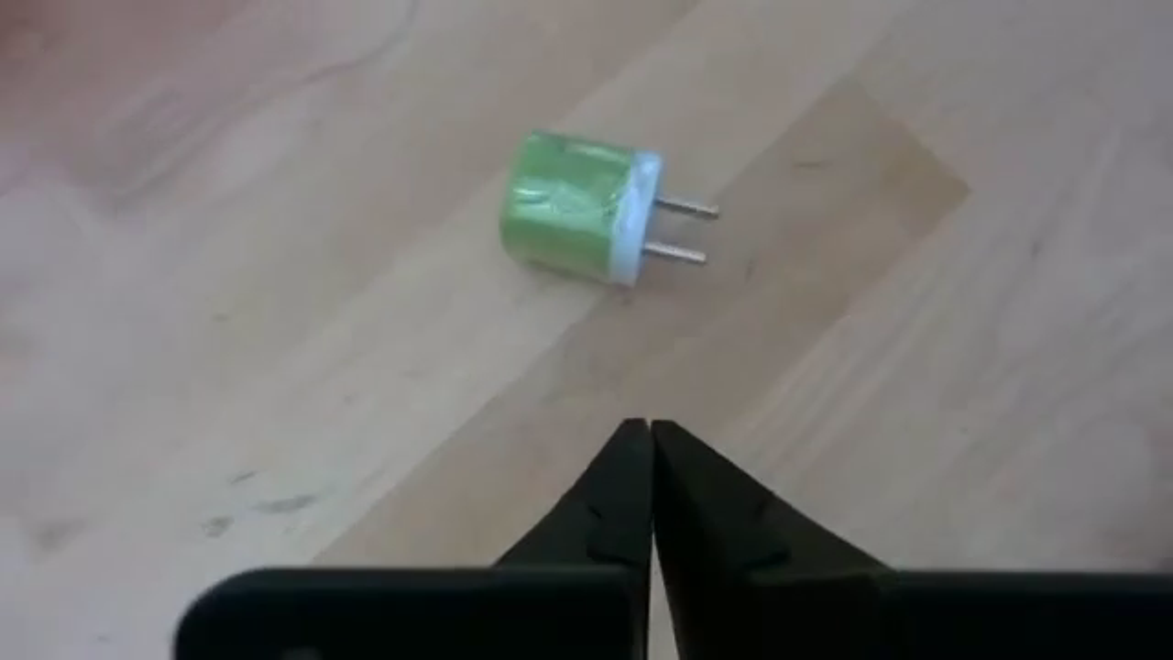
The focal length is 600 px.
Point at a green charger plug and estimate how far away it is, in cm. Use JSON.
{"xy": [576, 206], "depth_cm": 13.6}
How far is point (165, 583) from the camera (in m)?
0.143
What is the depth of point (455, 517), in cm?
14.6
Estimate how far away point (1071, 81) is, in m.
0.163
